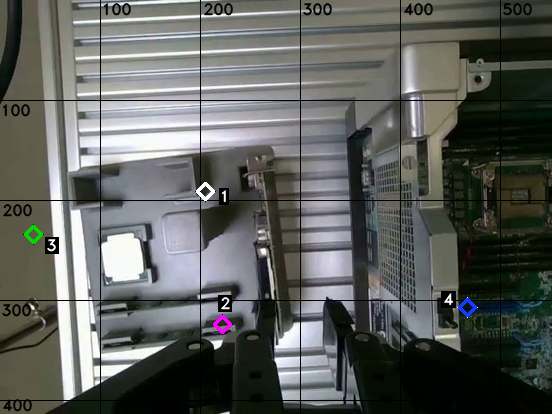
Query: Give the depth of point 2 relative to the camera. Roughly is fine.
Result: ~0.36 meters
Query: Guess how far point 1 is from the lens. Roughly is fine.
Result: ~0.37 meters
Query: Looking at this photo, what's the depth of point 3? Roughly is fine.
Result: ~1.26 meters
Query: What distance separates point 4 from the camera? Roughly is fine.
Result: ~0.36 meters
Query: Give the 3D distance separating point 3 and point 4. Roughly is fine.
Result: ~1.43 meters
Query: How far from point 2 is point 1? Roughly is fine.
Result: ~0.14 meters
